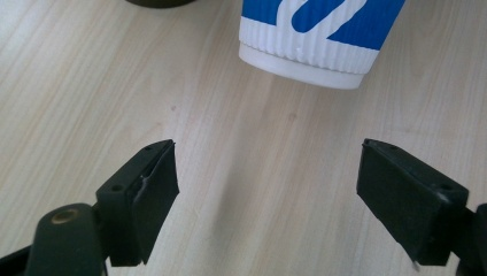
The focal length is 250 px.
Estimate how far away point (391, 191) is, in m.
0.079
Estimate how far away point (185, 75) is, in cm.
18.3
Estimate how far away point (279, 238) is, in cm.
16.2
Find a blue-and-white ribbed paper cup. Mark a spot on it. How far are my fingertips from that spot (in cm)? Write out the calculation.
Where the fingertips would meet: at (265, 154), depth ≈ 11.4 cm
Blue-and-white ribbed paper cup: at (311, 40), depth ≈ 9.2 cm
Forward = object depth - fingertip depth = 9.2 - 11.4 = -2.2 cm
Right of the fingertips ≈ 1.6 cm
Down from the fingertips ≈ -4.3 cm
Distance = √(forward² + right² + down²) = √((-2.2)² + 1.6² + (-4.3)²) = 5.1 cm
